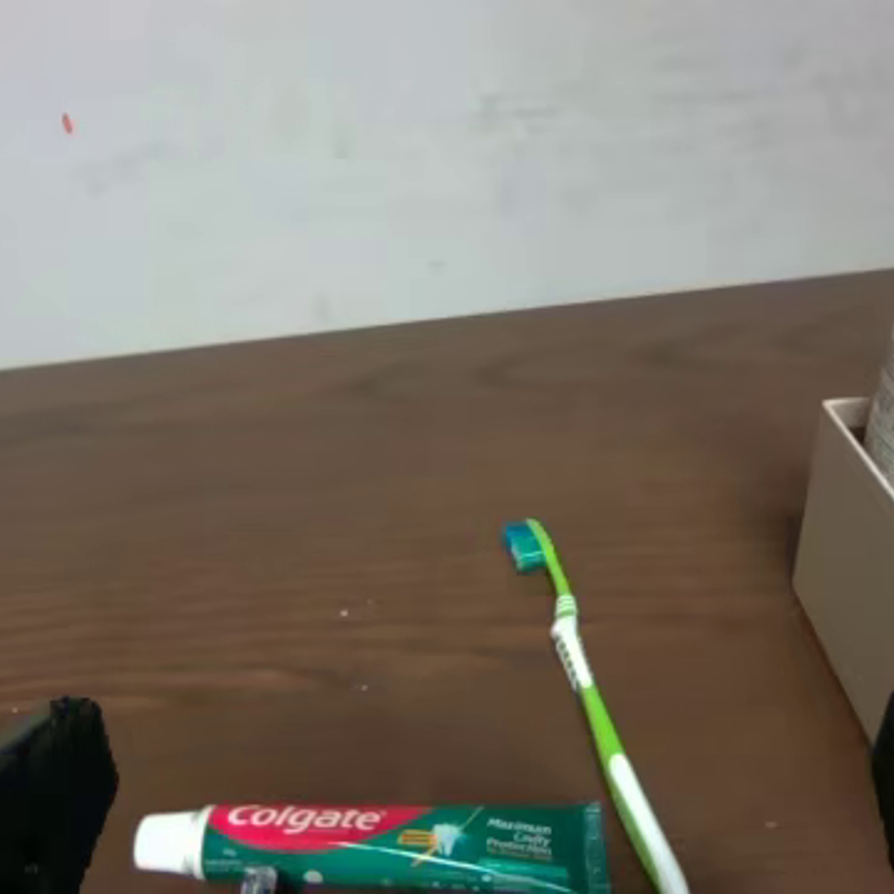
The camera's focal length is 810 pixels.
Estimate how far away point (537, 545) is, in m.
0.37
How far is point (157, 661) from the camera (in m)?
0.34
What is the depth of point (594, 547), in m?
0.38
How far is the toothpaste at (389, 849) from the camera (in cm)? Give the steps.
True span: about 14.9 cm
Endpoints: (135, 849), (604, 849)
Apparent span = 604 - 135 = 469 px
Depth = focal length * true span / apparent span = 810 * 14.9 / 469 = 25.7 cm
